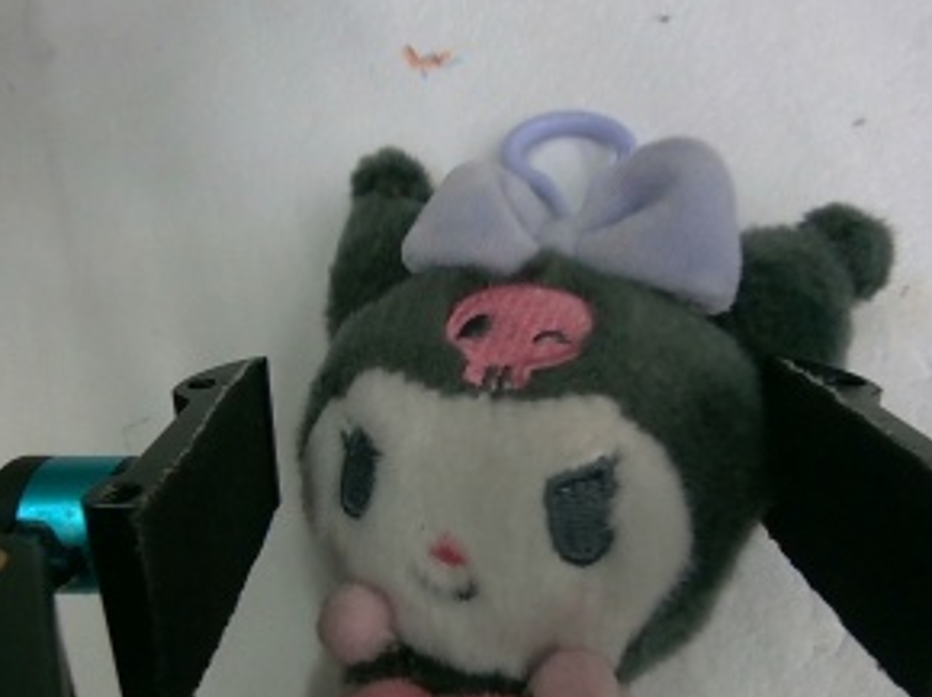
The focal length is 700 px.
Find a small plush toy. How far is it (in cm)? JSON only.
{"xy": [531, 448], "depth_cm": 7.7}
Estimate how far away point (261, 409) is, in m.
0.10
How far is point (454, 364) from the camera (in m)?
0.09
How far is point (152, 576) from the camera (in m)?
0.07
